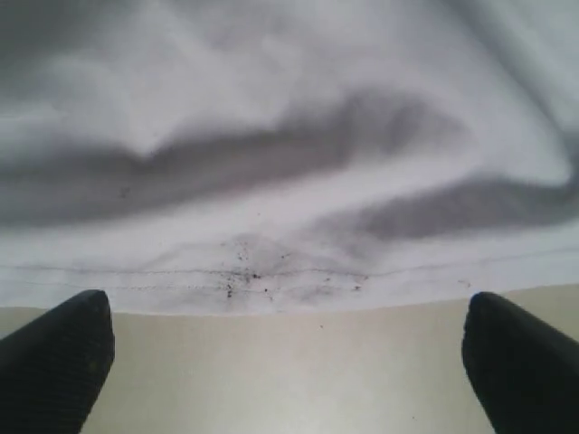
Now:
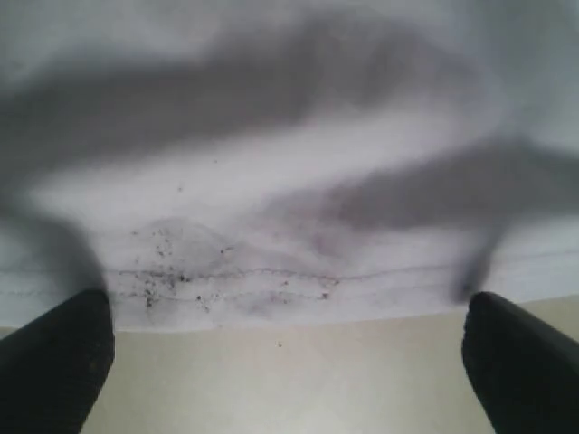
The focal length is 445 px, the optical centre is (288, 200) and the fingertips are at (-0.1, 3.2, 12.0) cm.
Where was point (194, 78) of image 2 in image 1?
[268, 139]
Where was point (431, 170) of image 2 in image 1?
[435, 195]
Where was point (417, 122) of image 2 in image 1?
[425, 162]
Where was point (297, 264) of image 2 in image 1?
[337, 265]
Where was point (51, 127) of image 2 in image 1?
[173, 174]
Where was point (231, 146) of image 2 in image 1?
[293, 183]
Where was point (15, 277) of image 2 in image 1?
[138, 276]
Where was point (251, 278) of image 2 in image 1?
[303, 275]
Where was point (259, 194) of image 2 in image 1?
[311, 216]
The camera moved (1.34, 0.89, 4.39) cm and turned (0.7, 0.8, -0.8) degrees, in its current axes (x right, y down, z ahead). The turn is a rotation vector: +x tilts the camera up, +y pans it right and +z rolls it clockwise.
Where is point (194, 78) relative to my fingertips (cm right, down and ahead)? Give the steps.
In image 1: (268, 139)
Lens distortion: small
Without the rotation = (268, 139) rotated by (-0.7, -0.8, 0.8) degrees = (263, 144)
Shift in x = 263 - 194 = 69 px
Pixels from centre = 263 - 288 = -25 px
Depth = (focal length * move right - pixels from centre * move ahead) / shift = (445 * 1.34 - (-25) * 4.39) / 69 = (596.3 - (-109.75)) / 69 = 706.05 / 69 = 10.2 cm
Right of the camera = (x - centre x) * depth / focal length = (194 - 288) * 10.2 / 445 = -2.2 cm
Down from the camera = (y - centre y) * depth / focal length = (78 - 200) * 10.2 / 445 = -2.8 cm
From the fingertips = (right, down, depth) - fingertips = (-2.2, -2.8, 10.2) - (-0.1, 3.2, 12.0) = (-2.1, -6.0, -1.8) cm
Between the fingers? no
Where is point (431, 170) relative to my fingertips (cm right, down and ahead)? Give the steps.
In image 1: (435, 195)
Lens distortion: small
Without the rotation = (435, 195) rotated by (-0.7, -0.8, 0.8) degrees = (428, 202)
Shift in y = 202 - 170 = 32 px
Pixels from centre = 202 - 200 = 2 px
Depth = (focal length * move down - pixels from centre * move ahead) / shift = (445 * 0.89 - 2 * 4.39) / 32 = (396.05 - 8.78) / 32 = 387.27 / 32 = 12.1 cm
Right of the camera = (x - centre x) * depth / focal length = (431 - 288) * 12.1 / 445 = 3.9 cm
Down from the camera = (y - centre y) * depth / focal length = (170 - 200) * 12.1 / 445 = -0.8 cm
From the fingertips = (right, down, depth) - fingertips = (3.9, -0.8, 12.1) - (-0.1, 3.2, 12.0) = (4.0, -4.0, 0.1) cm
Between the fingers? no
